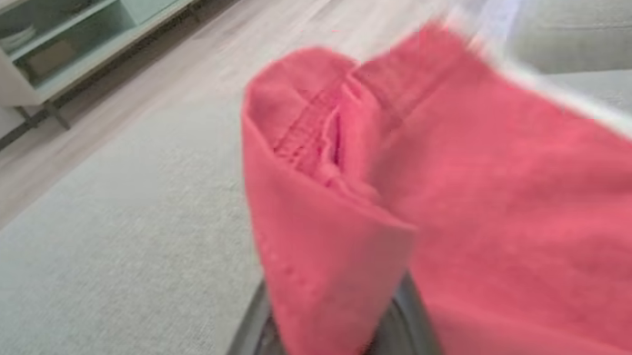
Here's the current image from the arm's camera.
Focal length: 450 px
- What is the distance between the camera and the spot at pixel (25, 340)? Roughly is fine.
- Depth: 29 centimetres.
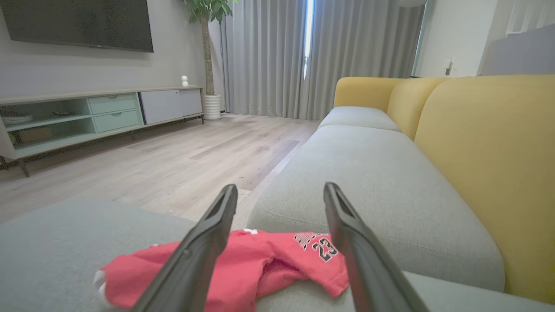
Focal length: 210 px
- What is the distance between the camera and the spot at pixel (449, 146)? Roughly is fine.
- Depth: 82 centimetres.
